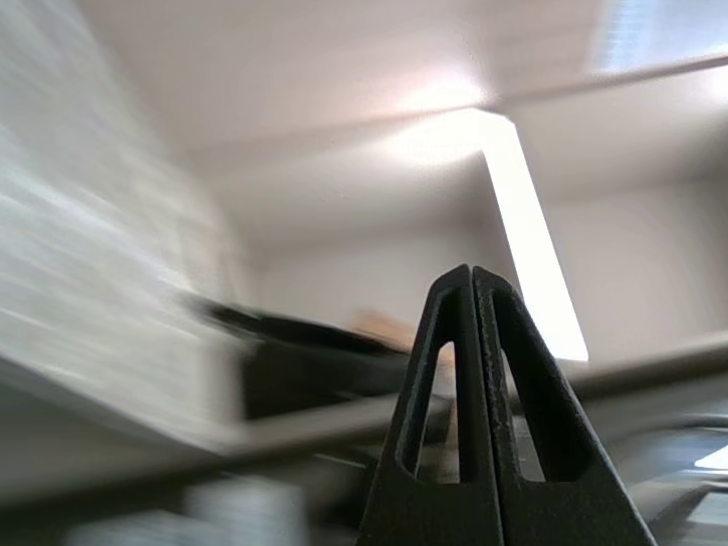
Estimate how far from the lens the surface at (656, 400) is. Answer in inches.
35.3 inches
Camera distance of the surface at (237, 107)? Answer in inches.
42.1 inches
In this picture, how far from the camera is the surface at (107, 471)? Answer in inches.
37.9 inches
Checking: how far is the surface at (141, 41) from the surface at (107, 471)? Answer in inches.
23.7 inches
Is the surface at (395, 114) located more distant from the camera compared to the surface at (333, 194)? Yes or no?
no
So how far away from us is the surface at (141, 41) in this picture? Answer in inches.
36.8 inches
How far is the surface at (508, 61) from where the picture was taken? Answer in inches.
41.4 inches
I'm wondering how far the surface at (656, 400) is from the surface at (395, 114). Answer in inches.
24.4 inches
